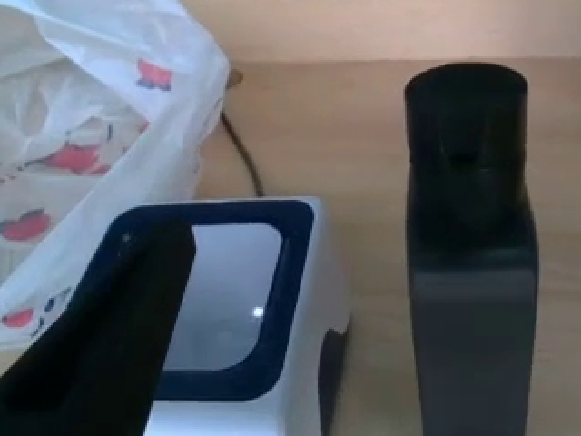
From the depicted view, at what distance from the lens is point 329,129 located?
436mm

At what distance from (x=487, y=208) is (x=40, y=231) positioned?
1.065ft

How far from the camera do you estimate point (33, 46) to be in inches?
19.00

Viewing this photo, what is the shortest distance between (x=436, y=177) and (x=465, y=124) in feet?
0.054

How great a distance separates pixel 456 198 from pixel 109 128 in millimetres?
388

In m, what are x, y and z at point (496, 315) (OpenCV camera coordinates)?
(0.055, 0.026, 0.152)

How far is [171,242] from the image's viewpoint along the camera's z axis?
11.7 cm

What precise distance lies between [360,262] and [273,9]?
0.959 feet

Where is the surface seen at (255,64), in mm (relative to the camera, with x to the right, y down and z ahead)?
(-29, -137, 560)

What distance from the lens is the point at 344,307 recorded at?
10.41 inches

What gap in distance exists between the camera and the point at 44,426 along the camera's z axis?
0.252 ft

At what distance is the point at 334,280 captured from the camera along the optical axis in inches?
9.97

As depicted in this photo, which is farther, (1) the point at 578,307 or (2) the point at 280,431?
(1) the point at 578,307

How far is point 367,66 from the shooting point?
0.511 metres

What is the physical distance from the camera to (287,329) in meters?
0.201

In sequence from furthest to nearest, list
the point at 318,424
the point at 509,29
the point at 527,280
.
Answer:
the point at 509,29 → the point at 318,424 → the point at 527,280

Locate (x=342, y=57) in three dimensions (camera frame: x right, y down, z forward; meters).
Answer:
(0.047, -0.139, 0.528)

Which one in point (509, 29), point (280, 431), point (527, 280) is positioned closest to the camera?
point (527, 280)

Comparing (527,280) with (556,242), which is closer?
(527,280)

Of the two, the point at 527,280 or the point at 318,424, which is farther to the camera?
the point at 318,424

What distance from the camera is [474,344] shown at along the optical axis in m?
0.161

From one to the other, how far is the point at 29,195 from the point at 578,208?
352 mm

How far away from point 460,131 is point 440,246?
3.0 centimetres
